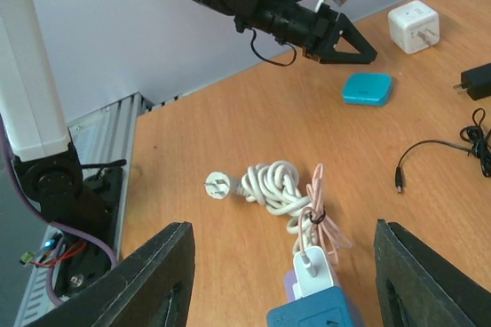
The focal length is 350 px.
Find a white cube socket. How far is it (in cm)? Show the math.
Position in the image: (413, 22)
Endpoints: (390, 36), (438, 17)
Size in the image = sqrt((438 - 390)^2 + (36 - 17)^2) = 52 px
Actual size ≈ 7.8 cm
Distance = focal length * actual size / size in the image = 350 * 7.8 / 52 = 52.5 cm
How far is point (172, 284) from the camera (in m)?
0.079
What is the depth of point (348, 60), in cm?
50.3
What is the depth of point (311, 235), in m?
0.316
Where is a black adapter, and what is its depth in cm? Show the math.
Position in the image: (490, 79)
Endpoints: (479, 66), (488, 95)
Size in the image = sqrt((488 - 479)^2 + (95 - 66)^2) = 30 px
Actual size ≈ 3.9 cm
Distance = focal length * actual size / size in the image = 350 * 3.9 / 30 = 45.5 cm
